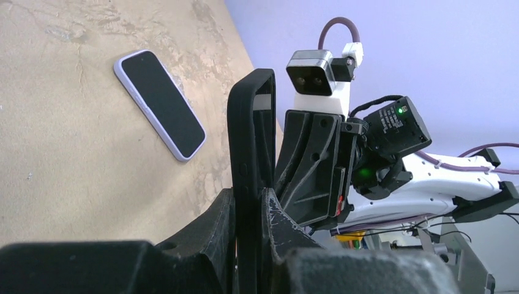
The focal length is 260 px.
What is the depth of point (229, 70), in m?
0.579
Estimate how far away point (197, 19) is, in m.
0.523
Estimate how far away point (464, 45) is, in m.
0.577
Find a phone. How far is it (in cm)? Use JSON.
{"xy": [141, 73], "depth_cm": 32.8}
